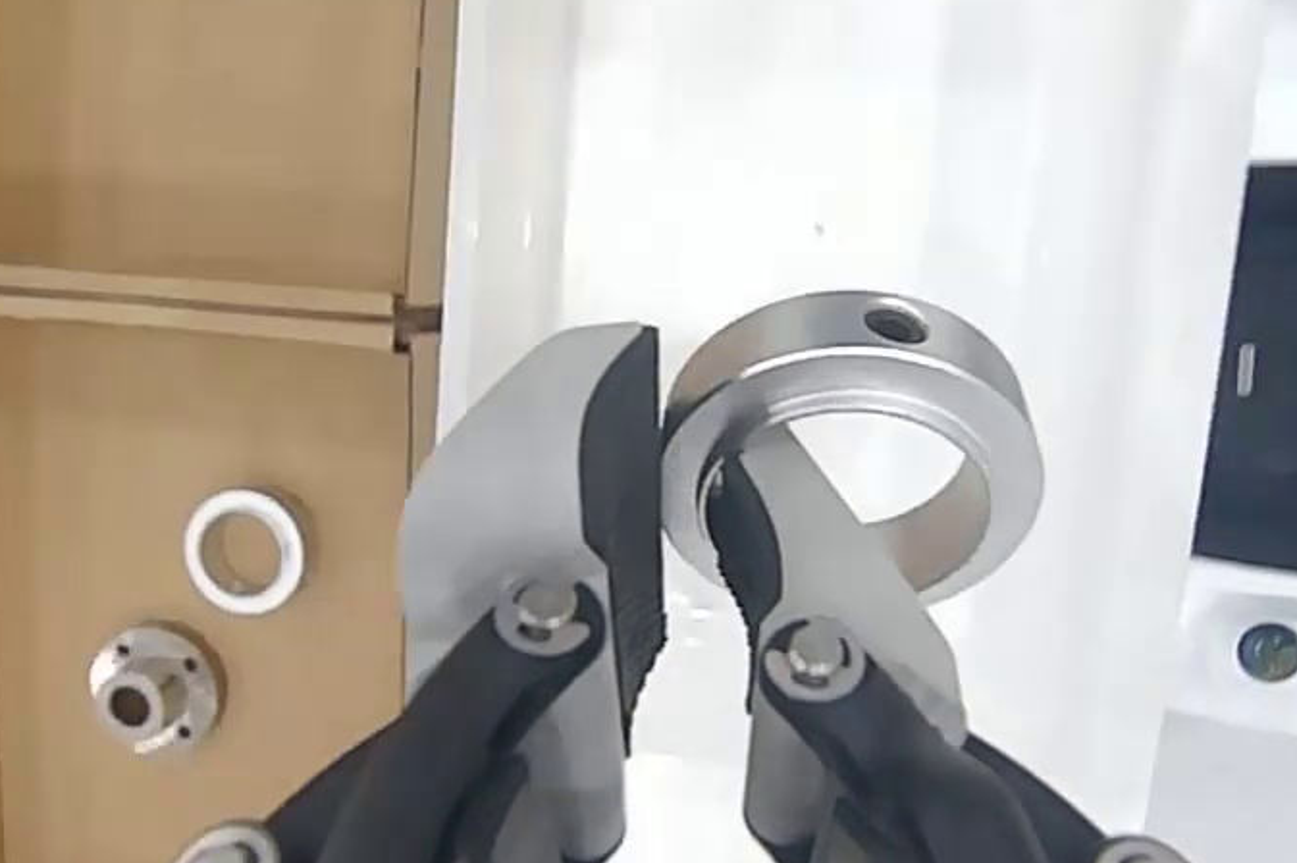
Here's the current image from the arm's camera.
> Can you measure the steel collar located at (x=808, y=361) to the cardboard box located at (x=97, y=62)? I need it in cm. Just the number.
36.9
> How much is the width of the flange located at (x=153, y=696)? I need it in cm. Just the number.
5.7
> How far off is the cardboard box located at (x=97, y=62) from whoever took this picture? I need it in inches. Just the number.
14.0
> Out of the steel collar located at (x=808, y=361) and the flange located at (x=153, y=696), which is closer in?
steel collar
